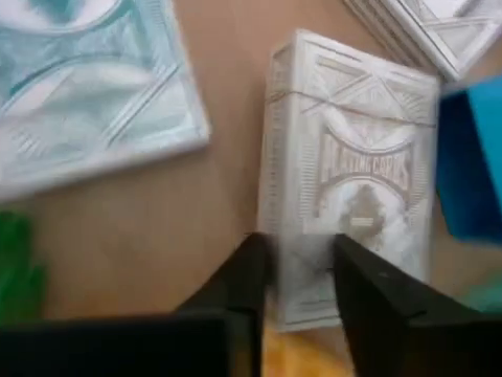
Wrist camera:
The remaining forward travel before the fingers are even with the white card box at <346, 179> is one centimetre.
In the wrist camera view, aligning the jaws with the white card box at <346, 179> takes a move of one centimetre to the right and two centimetres up.
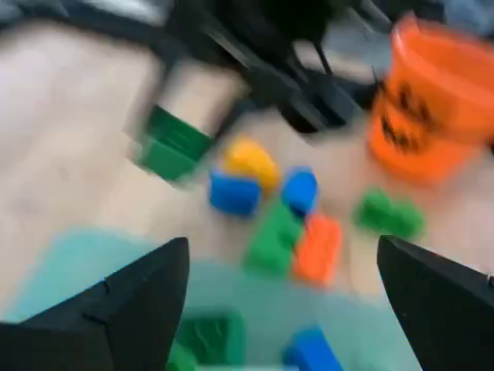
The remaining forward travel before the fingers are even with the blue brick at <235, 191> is eighteen centimetres.
